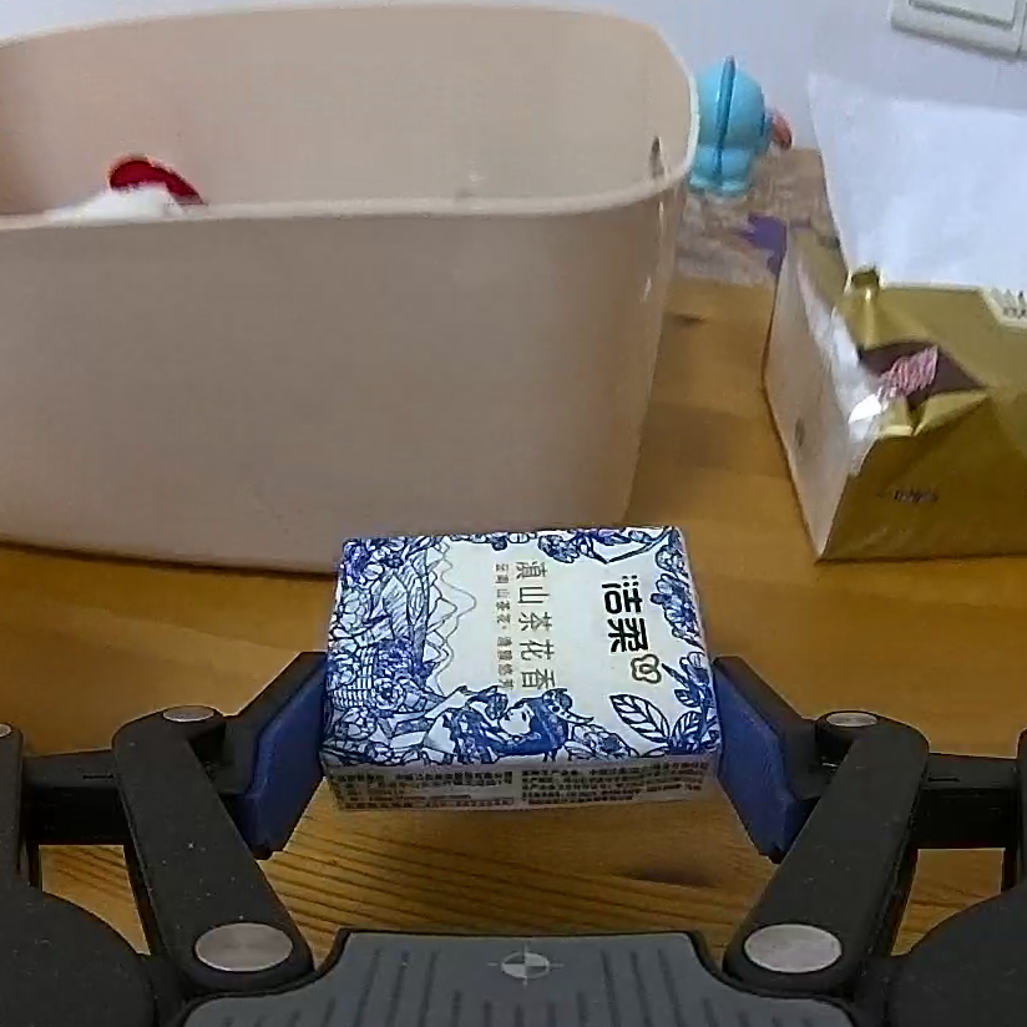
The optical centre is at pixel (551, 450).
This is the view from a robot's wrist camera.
<question>Relative to the camera, what is the 3D location of the blue-patterned tissue pack? Give three values in centimetres along the axes x forward, y right, z down.</question>
<answer>12.8, 0.0, 2.8</answer>
<question>Using the camera axes x forward, y right, z down, what are the x, y, z coordinates of the gold package in centimetres?</question>
<answer>22.6, 12.6, -1.1</answer>
